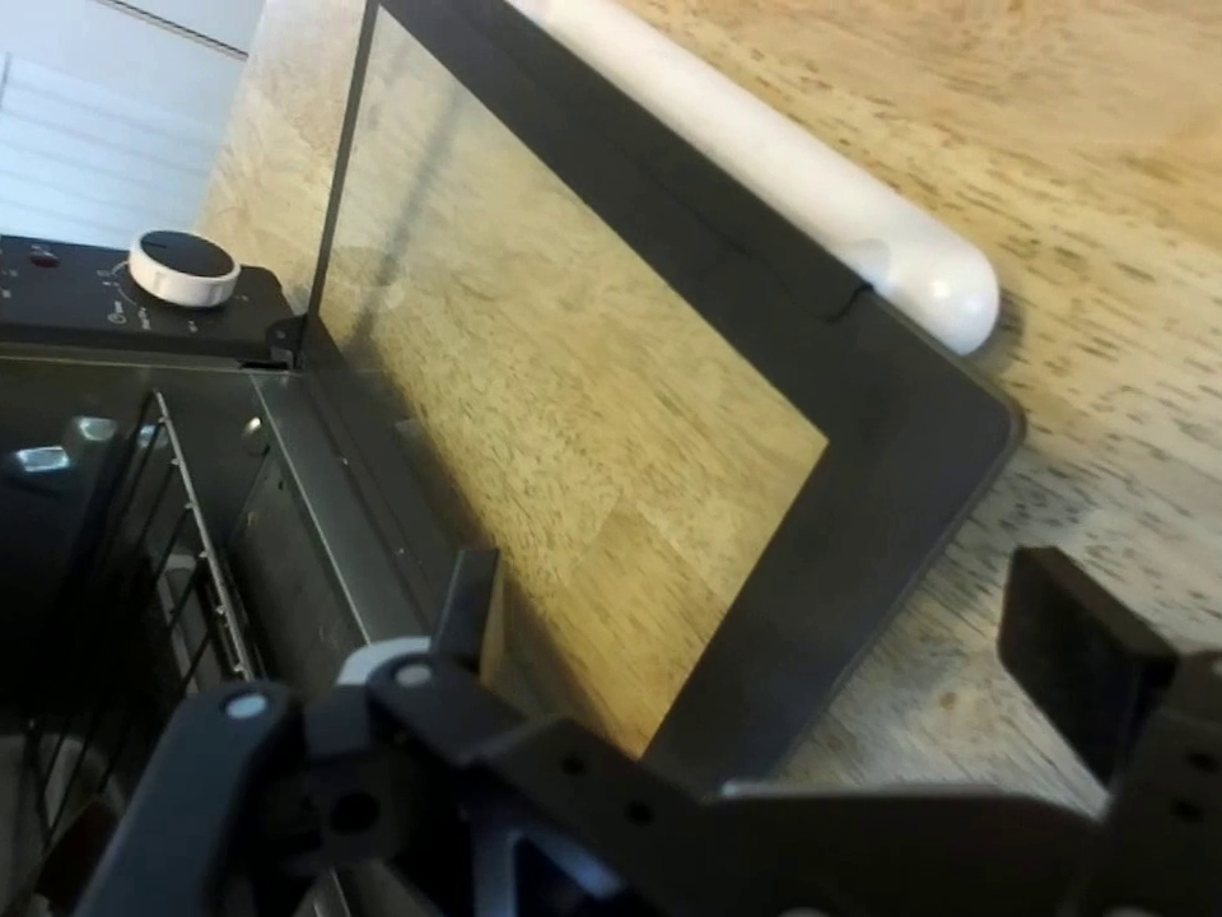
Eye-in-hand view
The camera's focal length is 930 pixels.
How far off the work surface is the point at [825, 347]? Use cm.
About 5.8 centimetres
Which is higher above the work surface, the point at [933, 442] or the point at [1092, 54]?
The point at [933, 442]
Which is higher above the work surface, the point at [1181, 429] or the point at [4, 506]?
The point at [4, 506]
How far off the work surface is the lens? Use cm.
About 20.3 centimetres
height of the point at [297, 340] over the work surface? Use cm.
About 2.9 centimetres
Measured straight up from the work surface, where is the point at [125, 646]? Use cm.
About 6.3 centimetres
